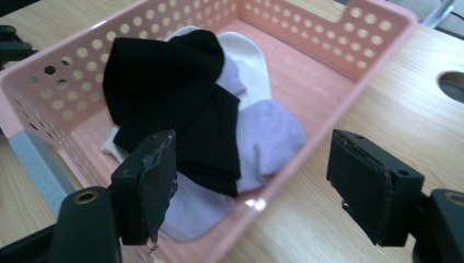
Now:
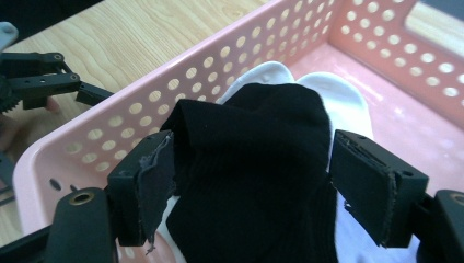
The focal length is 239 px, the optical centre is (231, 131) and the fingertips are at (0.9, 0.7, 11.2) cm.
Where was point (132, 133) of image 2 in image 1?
[81, 75]
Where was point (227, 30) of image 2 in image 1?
out of view
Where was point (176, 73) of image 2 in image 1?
[112, 27]
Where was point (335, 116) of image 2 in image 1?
[241, 64]
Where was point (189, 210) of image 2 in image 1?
[129, 127]
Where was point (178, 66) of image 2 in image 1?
[113, 21]
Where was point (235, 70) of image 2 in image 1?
[162, 32]
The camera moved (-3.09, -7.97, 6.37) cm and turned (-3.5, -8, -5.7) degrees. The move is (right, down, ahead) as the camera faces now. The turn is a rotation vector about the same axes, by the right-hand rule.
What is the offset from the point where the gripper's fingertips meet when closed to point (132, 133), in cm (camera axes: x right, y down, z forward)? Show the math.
Match in image 1: (81, 75)
Lens distortion: small
Without the rotation = (81, 75) rotated by (3.5, 8, 5.7) degrees = (128, 52)
Shift in y = 52 - 133 = -81 px
Pixels from centre = 52 - 131 = -79 px
Depth = (focal length * move down - pixels from centre * move ahead) / shift = (239 * (-7.97) - (-79) * 6.37) / (-81) = (-1904.83 - (-503.23)) / (-81) = -1401.6 / (-81) = 17.3 cm
Right of the camera = (x - centre x) * depth / focal length = (132 - 231) * 17.3 / 239 = -7.2 cm
Down from the camera = (y - centre y) * depth / focal length = (133 - 131) * 17.3 / 239 = 0.1 cm
From the fingertips = (right, down, depth) - fingertips = (-7.2, 0.1, 17.3) - (0.9, 0.7, 11.2) = (-8.1, -0.6, 6.1) cm
Between the fingers? no
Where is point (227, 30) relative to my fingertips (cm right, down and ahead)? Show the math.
Match in image 1: out of view, so can't triangulate
Estimated depth: about 16.6 cm
Right of the camera = (x - centre x) * depth / focal length = (227 - 231) * 16.6 / 239 = -0.3 cm
Down from the camera = (y - centre y) * depth / focal length = (30 - 131) * 16.6 / 239 = -7.0 cm
From the fingertips = (right, down, depth) - fingertips = (-0.3, -7.0, 16.6) - (0.9, 0.7, 11.2) = (-1.2, -7.7, 5.4) cm
Between the fingers? no
